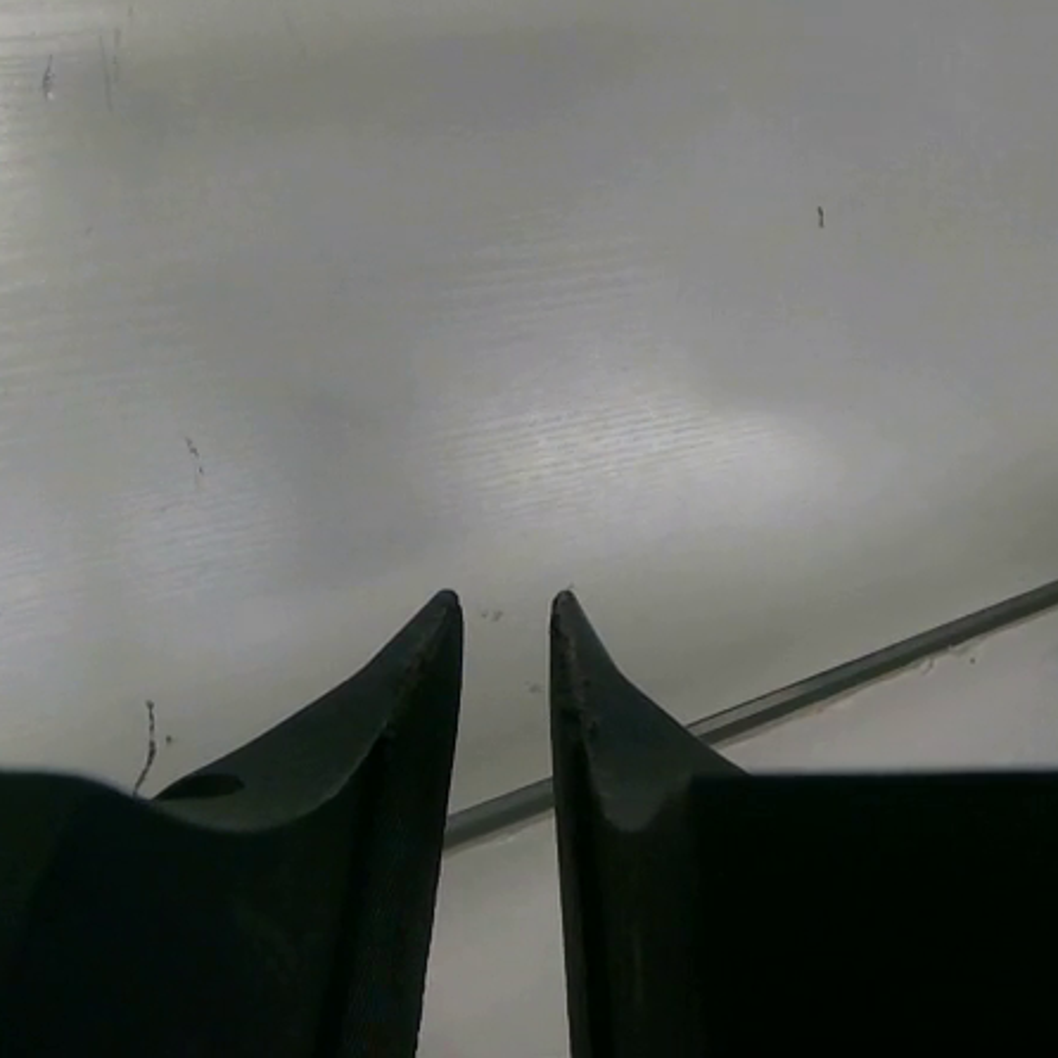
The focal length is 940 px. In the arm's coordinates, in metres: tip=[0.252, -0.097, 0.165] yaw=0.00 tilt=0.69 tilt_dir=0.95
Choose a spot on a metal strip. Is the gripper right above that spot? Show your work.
Metal strip: pixel (895, 653)
Where the gripper would land: (297, 399)
Offset right in the picture ≈ 0.270 m
Offset up in the picture ≈ -0.151 m
Picture right, in the arm's axes = (cos(yaw), sin(yaw)) = (cos(0.00), sin(0.00)) = (1.000, 0.000)
Picture up, in the arm's axes = (-sin(yaw), cos(yaw)) = (0.000, 1.000)
Move = offset right * picture right + offset up * picture up = 0.270 * (1.000, 0.000) + (-0.151) * (0.000, 1.000) = (0.270, -0.151) m
New position = tip + move = (0.252, -0.097) + (0.270, -0.151) = (0.522, -0.248) m
Distance to move = sqrt(0.270^2 + (-0.151)^2) = 0.309 m
Lined up (within 0.02 m)? 0.309 >= 0.02, so no
